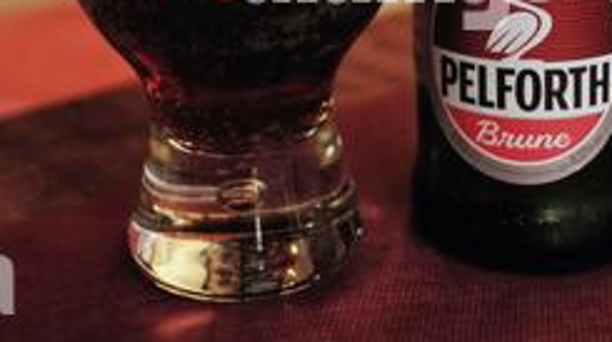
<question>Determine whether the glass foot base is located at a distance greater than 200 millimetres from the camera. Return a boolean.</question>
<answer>True</answer>
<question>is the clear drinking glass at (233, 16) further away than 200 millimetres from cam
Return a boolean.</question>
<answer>True</answer>
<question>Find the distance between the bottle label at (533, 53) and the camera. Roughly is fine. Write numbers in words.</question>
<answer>Four hundred forty-eight millimetres.</answer>
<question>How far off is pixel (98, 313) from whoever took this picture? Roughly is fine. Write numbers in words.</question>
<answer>Four hundred forty-seven millimetres.</answer>
